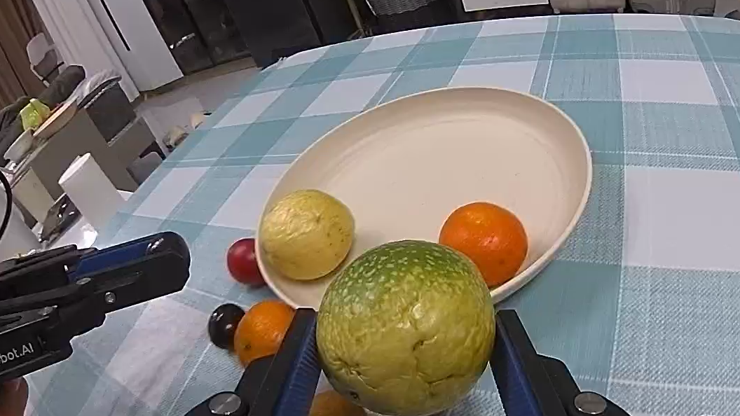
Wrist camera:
In the image, the green fruit located at column 406, row 322 is, relative to the small orange located at column 258, row 335, on the right.
Looking at the image, the yellow fruit located at column 305, row 234 is positioned relative to the cream plate located at column 414, row 158 in this vertical direction: down.
The cream plate located at column 414, row 158 is placed, relative to the small orange located at column 258, row 335, to the right in this shot.
the depth move for the small orange located at column 258, row 335 to reach the green fruit located at column 406, row 322, relative to the camera, is closer
toward the cream plate located at column 414, row 158, the camera-relative depth direction for the green fruit located at column 406, row 322: farther
the depth move for the green fruit located at column 406, row 322 to reach the yellow fruit located at column 305, row 234, relative to the camera, is farther
The answer for where the yellow fruit located at column 305, row 234 is vertically in the image relative to the small orange located at column 258, row 335 is up.
